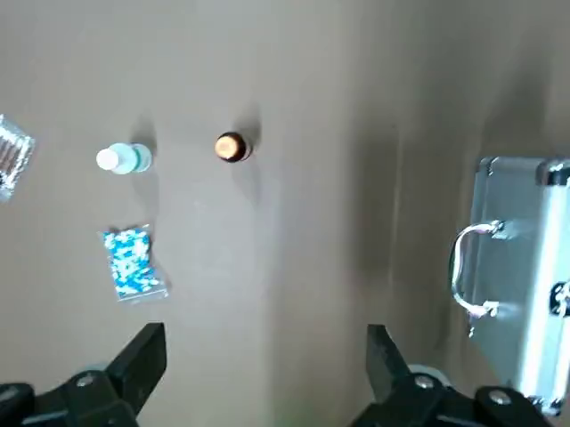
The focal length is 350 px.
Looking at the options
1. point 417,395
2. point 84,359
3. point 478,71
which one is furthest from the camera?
point 84,359

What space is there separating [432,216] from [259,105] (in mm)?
339

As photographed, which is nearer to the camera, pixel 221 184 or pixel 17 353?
pixel 221 184

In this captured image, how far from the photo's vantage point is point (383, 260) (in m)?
0.595

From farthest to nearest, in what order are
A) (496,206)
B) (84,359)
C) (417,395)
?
(84,359), (496,206), (417,395)

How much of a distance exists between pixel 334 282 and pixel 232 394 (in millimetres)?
296

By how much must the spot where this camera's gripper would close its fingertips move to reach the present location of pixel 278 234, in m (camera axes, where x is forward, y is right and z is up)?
(0.437, -0.006, 0.023)

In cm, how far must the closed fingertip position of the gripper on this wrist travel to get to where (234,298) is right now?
47.9

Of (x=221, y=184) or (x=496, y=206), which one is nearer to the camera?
(x=496, y=206)

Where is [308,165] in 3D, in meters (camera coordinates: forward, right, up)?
(0.569, 0.036, 0.087)

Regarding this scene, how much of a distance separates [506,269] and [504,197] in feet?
0.272

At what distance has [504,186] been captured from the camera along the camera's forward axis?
39.8 cm

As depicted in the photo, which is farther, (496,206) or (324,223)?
(324,223)

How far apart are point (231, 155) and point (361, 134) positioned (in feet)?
0.713

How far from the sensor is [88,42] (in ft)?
1.787

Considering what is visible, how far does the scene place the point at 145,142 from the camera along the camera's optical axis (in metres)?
0.572

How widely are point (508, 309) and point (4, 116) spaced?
0.788 metres

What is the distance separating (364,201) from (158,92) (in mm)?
380

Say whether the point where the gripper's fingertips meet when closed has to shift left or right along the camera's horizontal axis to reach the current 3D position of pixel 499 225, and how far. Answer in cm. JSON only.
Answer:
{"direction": "right", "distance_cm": 25.2}

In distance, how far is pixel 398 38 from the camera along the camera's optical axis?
0.527m

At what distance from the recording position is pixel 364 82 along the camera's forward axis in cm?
54.1

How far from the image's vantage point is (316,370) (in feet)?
2.097

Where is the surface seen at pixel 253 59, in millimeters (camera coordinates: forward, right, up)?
(541, -52, 251)

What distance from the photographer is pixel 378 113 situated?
54.9 centimetres

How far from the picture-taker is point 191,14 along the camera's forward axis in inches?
20.93

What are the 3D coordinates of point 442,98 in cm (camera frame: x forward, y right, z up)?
(54.1, 24.5, 19.0)

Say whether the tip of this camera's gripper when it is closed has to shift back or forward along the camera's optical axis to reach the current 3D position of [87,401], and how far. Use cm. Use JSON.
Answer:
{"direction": "back", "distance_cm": 6.9}
